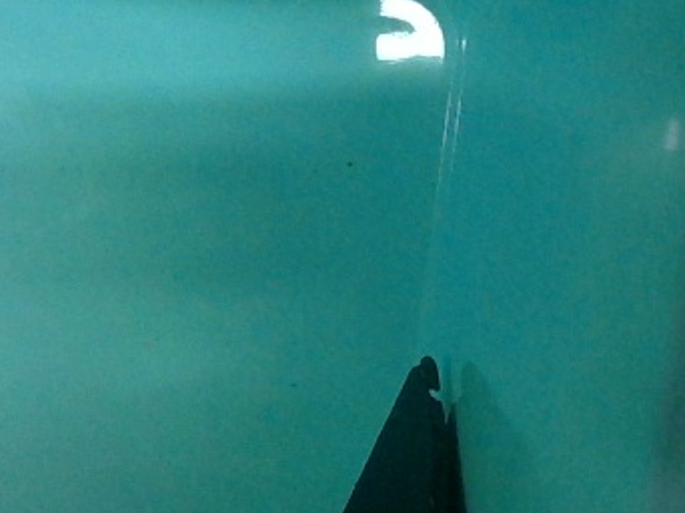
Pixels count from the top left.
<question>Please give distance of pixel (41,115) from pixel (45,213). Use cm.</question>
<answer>1.7 cm</answer>
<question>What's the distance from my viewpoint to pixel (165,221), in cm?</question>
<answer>14.1 cm</answer>
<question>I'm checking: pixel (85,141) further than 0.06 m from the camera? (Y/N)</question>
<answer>Y</answer>
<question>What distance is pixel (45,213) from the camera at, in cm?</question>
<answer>14.2 cm</answer>
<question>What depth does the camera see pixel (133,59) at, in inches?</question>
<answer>5.4 in</answer>
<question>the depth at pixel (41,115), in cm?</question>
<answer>13.9 cm</answer>
